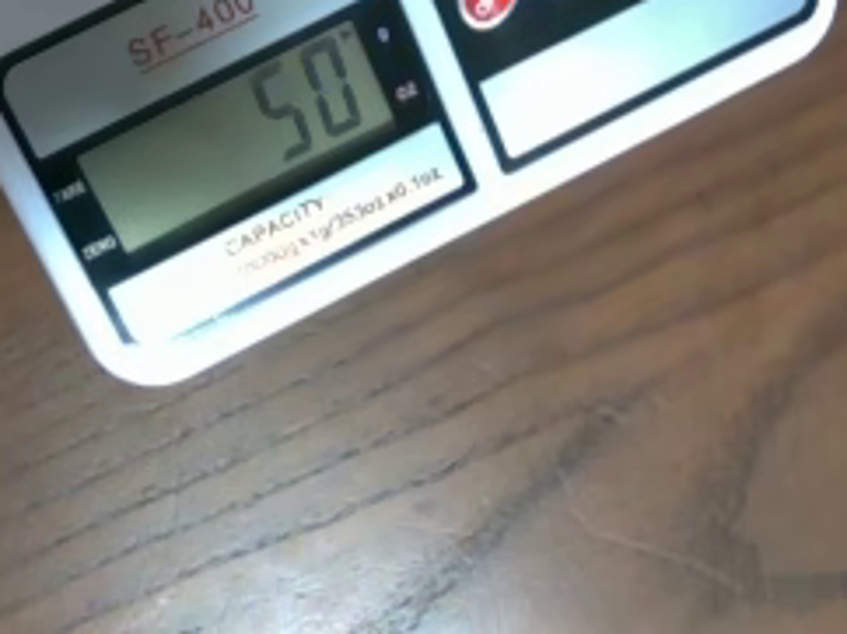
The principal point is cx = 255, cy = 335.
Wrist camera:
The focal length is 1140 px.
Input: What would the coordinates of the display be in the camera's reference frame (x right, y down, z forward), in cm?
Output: (0.7, -3.8, 19.1)
